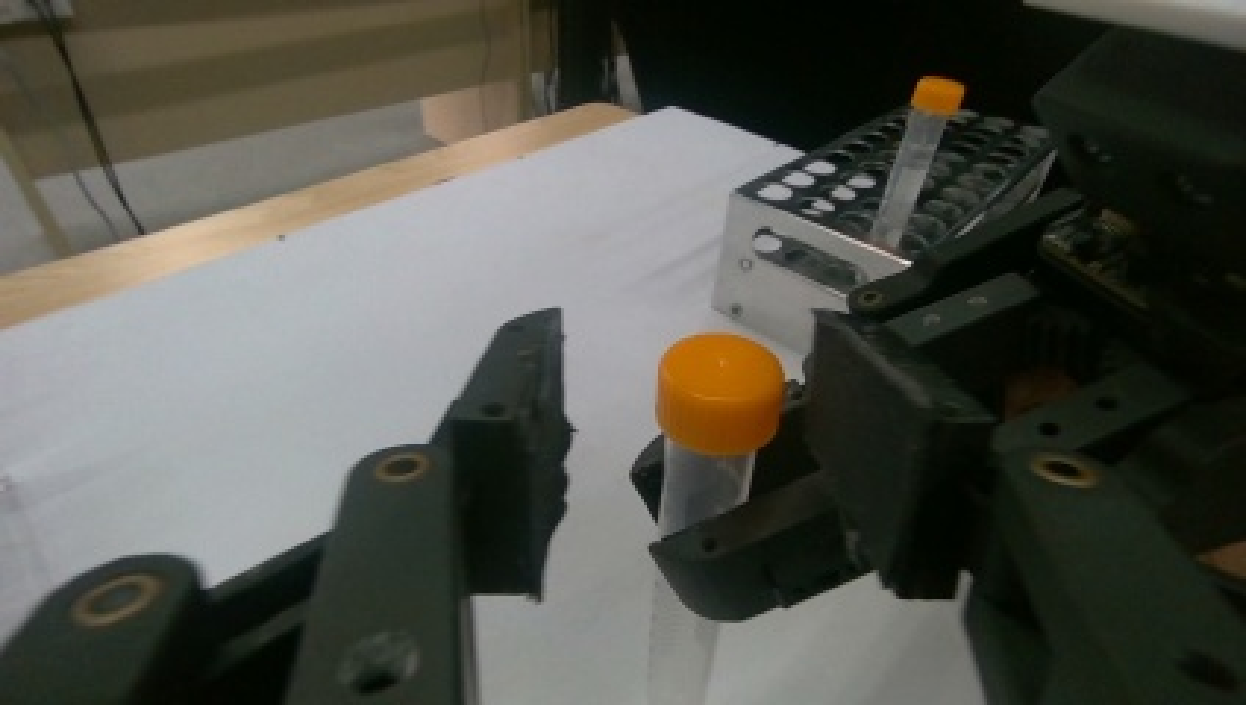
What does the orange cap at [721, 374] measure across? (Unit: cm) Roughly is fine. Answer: 2 cm
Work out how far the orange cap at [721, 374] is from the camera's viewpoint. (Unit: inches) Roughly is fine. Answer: 4 in
